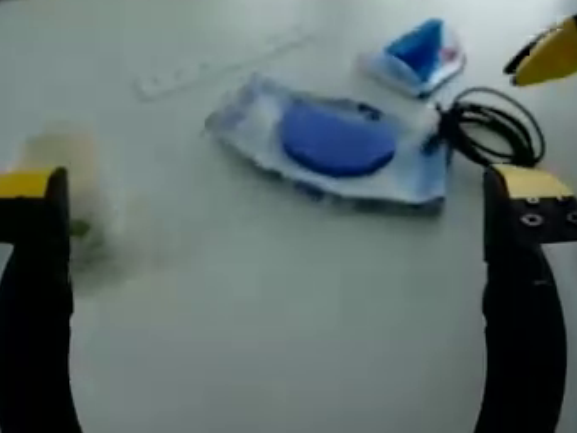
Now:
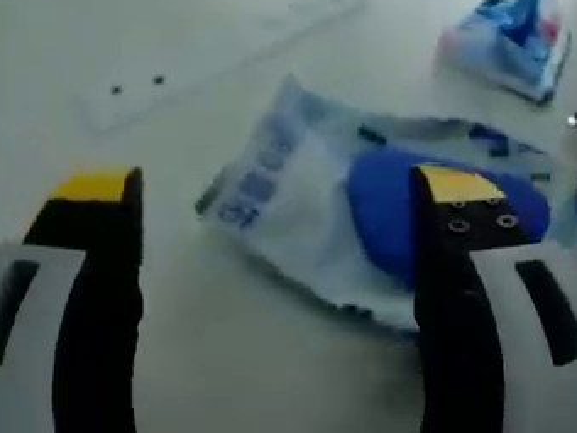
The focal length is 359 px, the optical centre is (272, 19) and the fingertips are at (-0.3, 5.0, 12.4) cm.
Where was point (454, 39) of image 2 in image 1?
[365, 56]
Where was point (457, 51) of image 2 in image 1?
[365, 62]
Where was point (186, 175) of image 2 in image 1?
[196, 114]
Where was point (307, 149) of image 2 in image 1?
[261, 103]
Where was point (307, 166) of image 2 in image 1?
[261, 110]
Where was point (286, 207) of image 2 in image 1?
[249, 127]
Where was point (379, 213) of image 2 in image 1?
[294, 133]
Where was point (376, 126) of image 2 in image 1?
[302, 98]
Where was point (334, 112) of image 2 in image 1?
[278, 89]
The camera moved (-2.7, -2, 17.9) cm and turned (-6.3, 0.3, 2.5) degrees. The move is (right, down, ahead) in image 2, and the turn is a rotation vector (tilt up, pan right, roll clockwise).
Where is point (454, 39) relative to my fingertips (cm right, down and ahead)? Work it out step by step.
Same point in image 1: (365, 56)
Lens distortion: too large to triangulate
Depth ≈ 25.4 cm
Right of the camera ≈ 14.1 cm
Down from the camera ≈ 1.6 cm
From the fingertips = (right, down, depth) - fingertips = (14.1, 1.6, 25.4) - (-0.3, 5.0, 12.4) = (14.4, -3.4, 13.0) cm
If I closed now, would that point be between the fingertips? no
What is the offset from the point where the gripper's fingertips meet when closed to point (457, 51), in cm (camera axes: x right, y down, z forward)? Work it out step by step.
Same point in image 1: (365, 62)
Lens distortion: too large to triangulate
Depth ≈ 25.1 cm
Right of the camera ≈ 14.3 cm
Down from the camera ≈ 2.5 cm
From the fingertips = (right, down, depth) - fingertips = (14.3, 2.5, 25.1) - (-0.3, 5.0, 12.4) = (14.6, -2.5, 12.7) cm
If I closed now, would that point be between the fingertips? no
